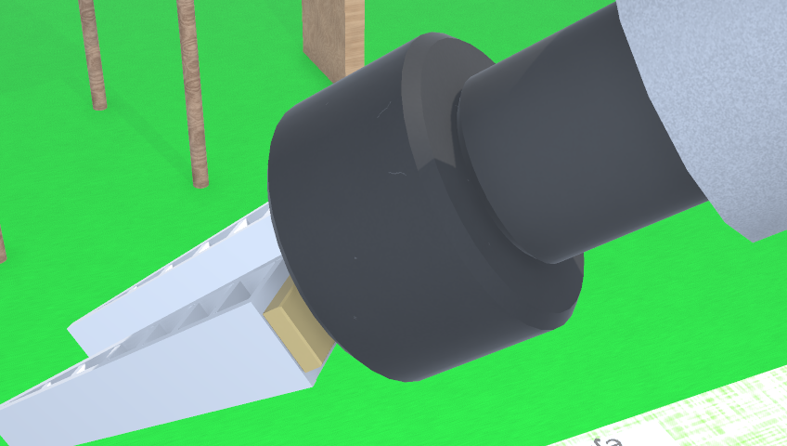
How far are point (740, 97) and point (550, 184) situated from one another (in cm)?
5.0

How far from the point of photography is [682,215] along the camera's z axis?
2.014m

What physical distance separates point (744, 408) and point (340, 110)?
0.412 metres

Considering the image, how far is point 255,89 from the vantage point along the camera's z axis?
2397mm

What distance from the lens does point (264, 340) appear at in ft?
0.931

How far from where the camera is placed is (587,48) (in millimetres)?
261

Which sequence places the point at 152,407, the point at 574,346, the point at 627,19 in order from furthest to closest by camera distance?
1. the point at 574,346
2. the point at 152,407
3. the point at 627,19

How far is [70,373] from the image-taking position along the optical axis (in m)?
0.338

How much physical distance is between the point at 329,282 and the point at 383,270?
0.015 metres

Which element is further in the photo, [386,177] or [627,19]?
[386,177]

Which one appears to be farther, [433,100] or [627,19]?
[433,100]

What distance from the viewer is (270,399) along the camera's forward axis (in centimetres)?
159.8

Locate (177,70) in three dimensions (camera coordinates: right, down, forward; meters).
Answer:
(-0.459, -0.325, 2.469)

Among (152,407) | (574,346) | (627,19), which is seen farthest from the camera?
(574,346)

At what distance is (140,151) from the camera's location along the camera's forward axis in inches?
85.46

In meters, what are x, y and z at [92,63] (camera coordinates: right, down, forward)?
(-0.584, -0.309, 2.252)

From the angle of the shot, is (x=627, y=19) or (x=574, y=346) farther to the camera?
(x=574, y=346)

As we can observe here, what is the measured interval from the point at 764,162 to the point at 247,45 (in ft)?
7.896

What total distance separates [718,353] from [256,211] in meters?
1.437

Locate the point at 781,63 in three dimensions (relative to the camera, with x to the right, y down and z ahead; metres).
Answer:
(0.075, -0.031, 0.225)

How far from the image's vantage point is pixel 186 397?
1.014ft

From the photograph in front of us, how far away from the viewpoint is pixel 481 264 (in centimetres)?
26.5

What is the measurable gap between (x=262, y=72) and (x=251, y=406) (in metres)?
1.055
